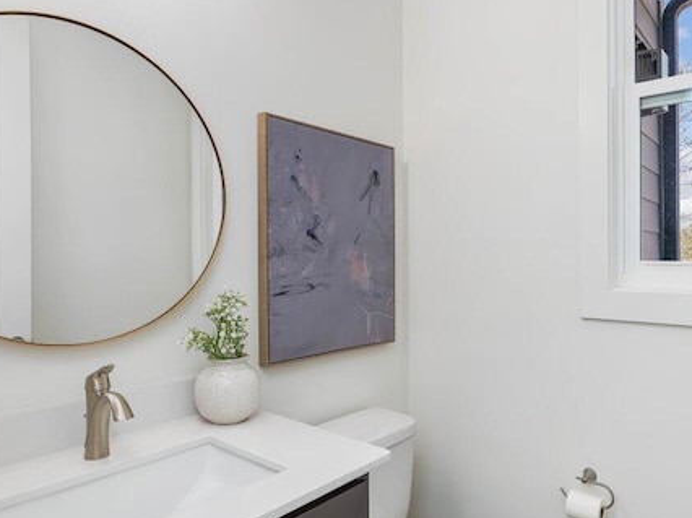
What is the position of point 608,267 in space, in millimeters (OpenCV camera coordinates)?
(767, 24, 1466)

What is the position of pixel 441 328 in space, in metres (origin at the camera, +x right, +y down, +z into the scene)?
(0.35, 0.26, 1.90)

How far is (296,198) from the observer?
1.57 metres

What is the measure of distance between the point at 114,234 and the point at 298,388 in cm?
70

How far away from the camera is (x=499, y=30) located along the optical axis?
5.62 feet

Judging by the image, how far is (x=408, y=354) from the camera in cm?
200

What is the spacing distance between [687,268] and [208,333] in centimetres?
134

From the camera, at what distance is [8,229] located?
3.58ft

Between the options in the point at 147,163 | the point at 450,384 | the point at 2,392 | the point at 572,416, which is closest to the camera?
the point at 2,392

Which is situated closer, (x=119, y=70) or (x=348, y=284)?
(x=119, y=70)

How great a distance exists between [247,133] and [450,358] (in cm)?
103

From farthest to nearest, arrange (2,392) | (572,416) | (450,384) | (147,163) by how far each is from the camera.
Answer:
(450,384)
(572,416)
(147,163)
(2,392)

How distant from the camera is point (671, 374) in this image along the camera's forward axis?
4.50ft

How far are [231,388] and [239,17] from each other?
3.25 ft

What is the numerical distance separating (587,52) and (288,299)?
45.0 inches

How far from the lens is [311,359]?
5.43ft

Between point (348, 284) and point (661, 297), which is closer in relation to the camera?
point (661, 297)

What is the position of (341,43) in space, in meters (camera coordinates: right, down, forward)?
(-0.01, -0.71, 1.75)

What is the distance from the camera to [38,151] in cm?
113

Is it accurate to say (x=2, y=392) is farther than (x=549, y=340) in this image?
No

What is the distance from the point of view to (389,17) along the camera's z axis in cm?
194

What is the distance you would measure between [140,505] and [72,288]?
0.47 meters

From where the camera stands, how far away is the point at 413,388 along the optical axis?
1.99 metres
